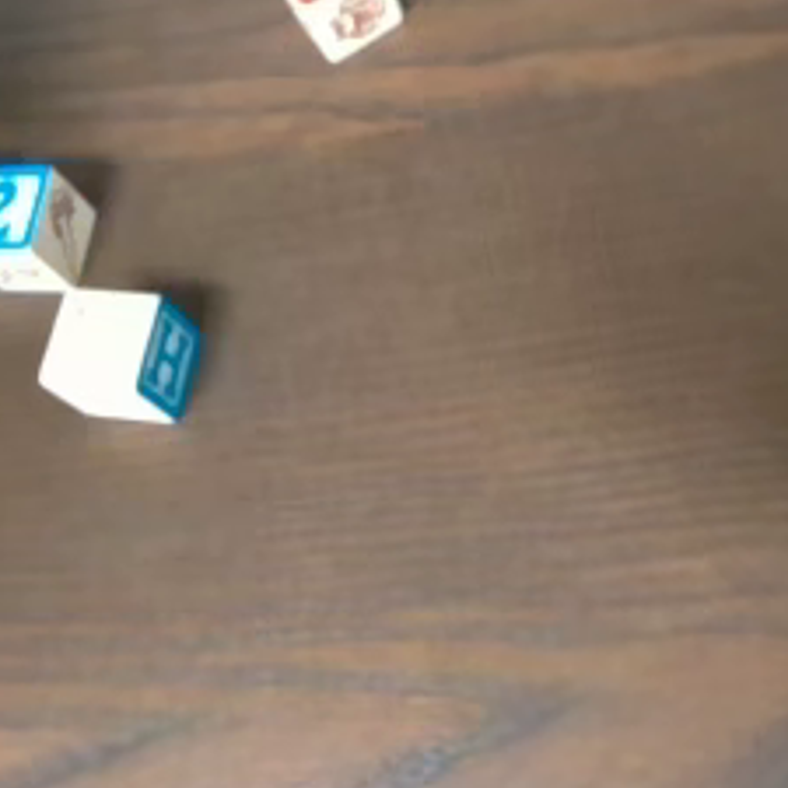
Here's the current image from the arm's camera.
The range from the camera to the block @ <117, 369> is 32 centimetres.
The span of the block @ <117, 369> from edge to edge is 4 centimetres.
